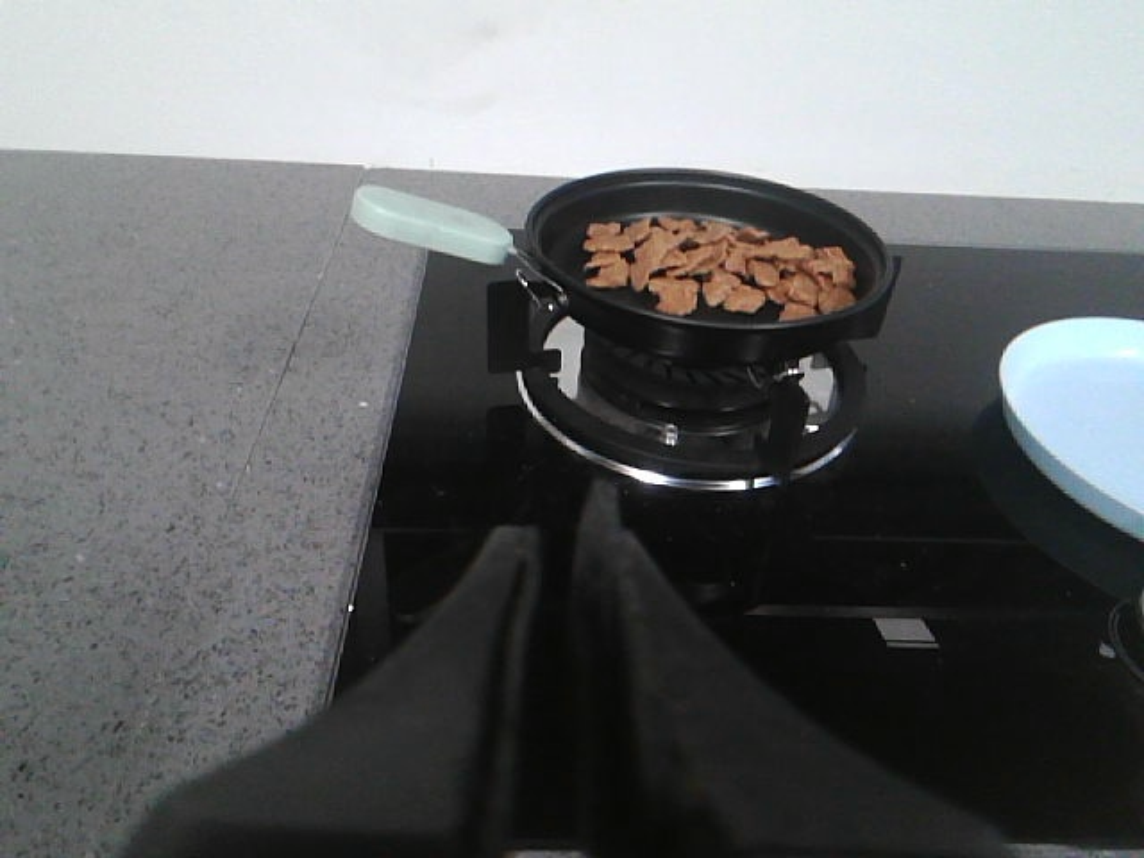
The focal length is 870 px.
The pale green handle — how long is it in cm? 6.5 centimetres
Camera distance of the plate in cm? 47.6 centimetres
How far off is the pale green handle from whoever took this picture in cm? 34.2 centimetres
